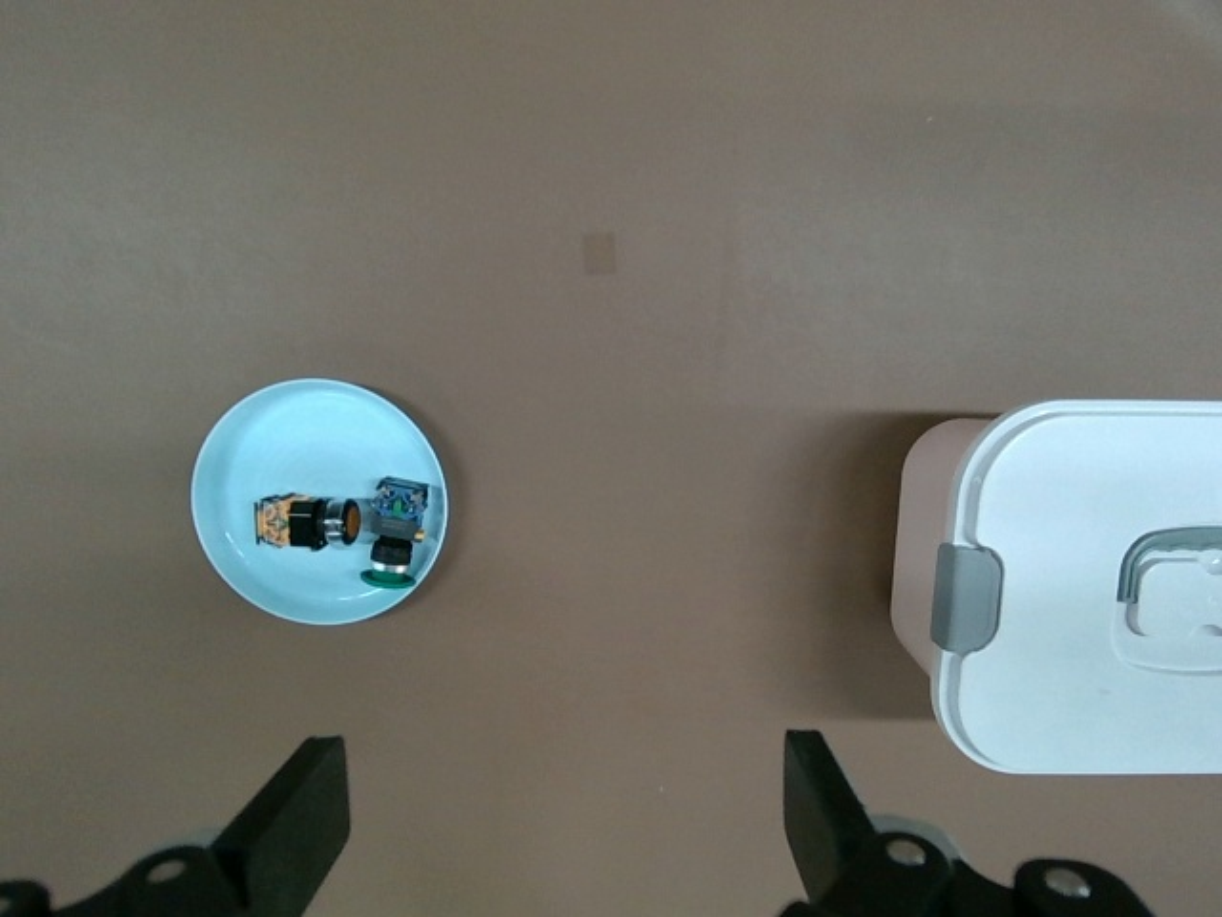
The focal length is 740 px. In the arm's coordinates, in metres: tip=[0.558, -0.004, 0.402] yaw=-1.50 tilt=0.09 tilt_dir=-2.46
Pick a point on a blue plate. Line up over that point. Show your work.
Blue plate: pixel (319, 438)
Spot straight below the gripper: (575, 461)
Offset right in the image ≈ -0.189 m
Offset up in the image ≈ 0.021 m
Image right, in the arm's axes = (cos(yaw), sin(yaw)) = (cos(-1.50), sin(-1.50)) = (0.071, -0.997)
Image up, in the arm's axes = (-sin(yaw), cos(yaw)) = (0.997, 0.071)
Move = offset right · image right + offset up · image up = -0.189 · (0.071, -0.997) + 0.021 · (0.997, 0.071) = (0.008, 0.190) m
New position = tip + move = (0.558, -0.004) + (0.008, 0.190) = (0.566, 0.186) m
Distance to move = √(0.008² + 0.190²) = 0.190 m
Lined up before the move (within 0.02 m)? 0.190 ≥ 0.02, so no
